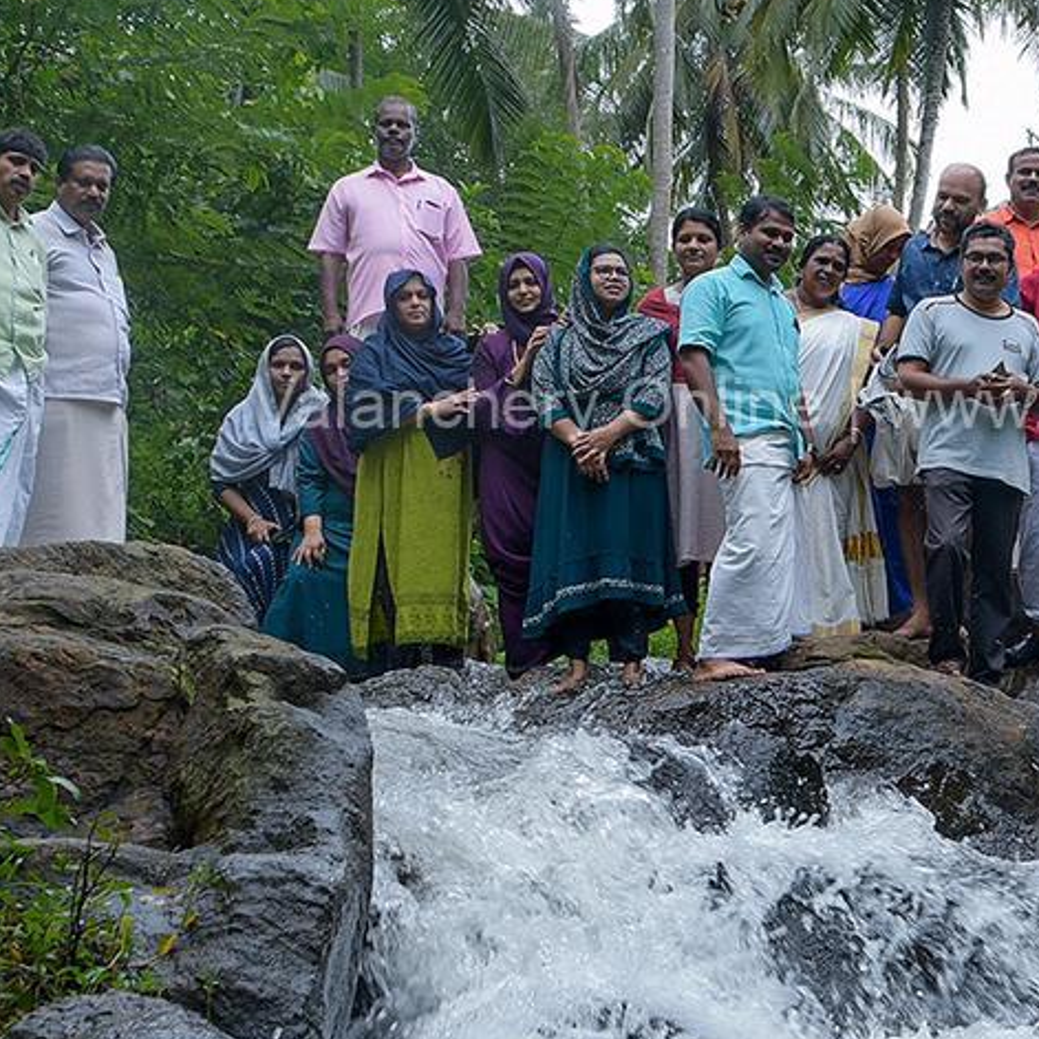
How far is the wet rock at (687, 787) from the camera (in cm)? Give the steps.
Edges: (634, 741), (723, 831)
Physical size ≈ 41.9 cm
Size in pixels = √((723 − 634)² + (831 − 741)²) = 127 px
Focal length ≈ 2260 px
Depth = focal length × physical size / size in pixels = 2260 × 41.9 / 127 = 745.6 cm
